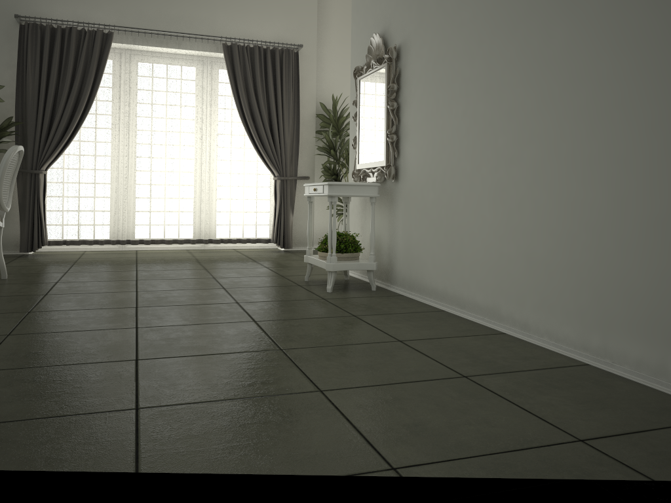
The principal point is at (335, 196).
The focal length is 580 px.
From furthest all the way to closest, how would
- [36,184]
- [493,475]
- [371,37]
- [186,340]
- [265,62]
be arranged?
[265,62] → [36,184] → [371,37] → [186,340] → [493,475]

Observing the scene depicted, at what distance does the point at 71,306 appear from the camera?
354cm

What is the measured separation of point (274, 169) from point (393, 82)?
3090 millimetres

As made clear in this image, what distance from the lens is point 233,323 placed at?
313cm

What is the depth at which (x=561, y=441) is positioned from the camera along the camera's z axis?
5.39ft

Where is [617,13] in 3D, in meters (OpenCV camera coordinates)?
(1.15, -0.75, 2.36)

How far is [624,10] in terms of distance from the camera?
232cm

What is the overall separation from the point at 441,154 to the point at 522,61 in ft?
2.99

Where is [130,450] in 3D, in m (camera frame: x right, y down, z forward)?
(-0.55, 0.68, 1.55)

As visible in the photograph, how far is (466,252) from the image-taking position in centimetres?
340

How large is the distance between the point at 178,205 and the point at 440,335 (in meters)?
4.90

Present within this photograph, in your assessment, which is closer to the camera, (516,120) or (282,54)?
(516,120)

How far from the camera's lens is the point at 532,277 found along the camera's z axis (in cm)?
284

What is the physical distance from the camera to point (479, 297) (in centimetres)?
327

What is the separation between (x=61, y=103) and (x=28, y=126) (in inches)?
17.0

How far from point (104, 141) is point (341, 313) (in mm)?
4518

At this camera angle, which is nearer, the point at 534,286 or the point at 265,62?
the point at 534,286

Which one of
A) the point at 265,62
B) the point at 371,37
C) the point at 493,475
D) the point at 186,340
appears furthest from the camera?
the point at 265,62

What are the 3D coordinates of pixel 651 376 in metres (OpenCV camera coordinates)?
(1.19, 0.68, 2.18)

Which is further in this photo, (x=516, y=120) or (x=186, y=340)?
(x=516, y=120)

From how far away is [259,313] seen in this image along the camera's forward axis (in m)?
3.40

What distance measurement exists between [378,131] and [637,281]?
2.57 metres

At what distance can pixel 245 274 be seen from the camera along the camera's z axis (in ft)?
16.9
